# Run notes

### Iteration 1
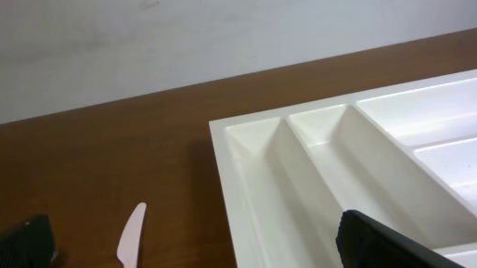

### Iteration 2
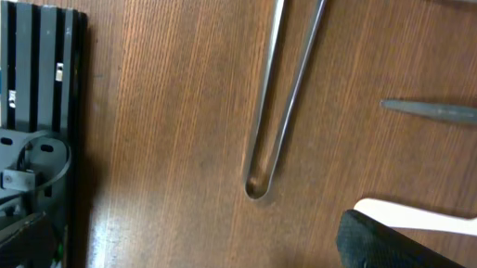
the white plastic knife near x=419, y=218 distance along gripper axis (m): 0.121
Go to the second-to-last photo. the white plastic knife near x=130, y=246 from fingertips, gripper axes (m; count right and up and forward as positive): [-0.067, -0.175, 0.146]
